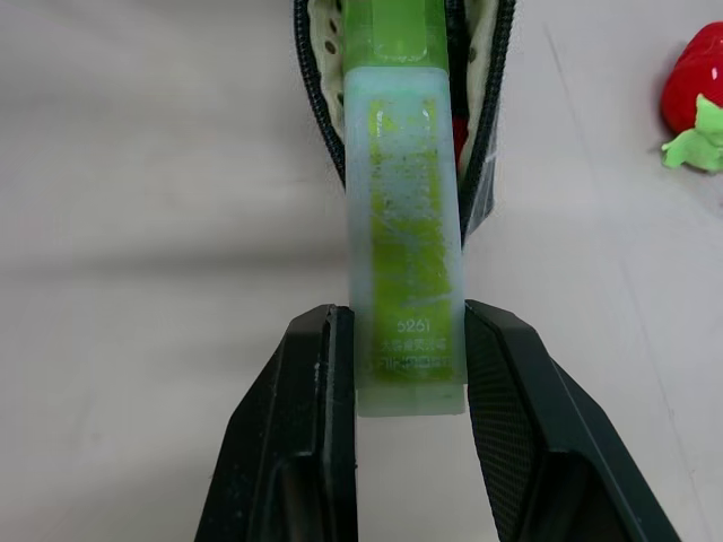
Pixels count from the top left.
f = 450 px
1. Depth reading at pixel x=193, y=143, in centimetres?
~19.1 cm
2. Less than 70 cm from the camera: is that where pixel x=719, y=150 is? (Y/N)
Y
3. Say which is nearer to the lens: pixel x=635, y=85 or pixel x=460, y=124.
pixel x=460, y=124
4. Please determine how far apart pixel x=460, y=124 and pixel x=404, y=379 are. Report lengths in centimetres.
~6.0 cm
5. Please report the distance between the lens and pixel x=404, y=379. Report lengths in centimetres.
~8.9 cm
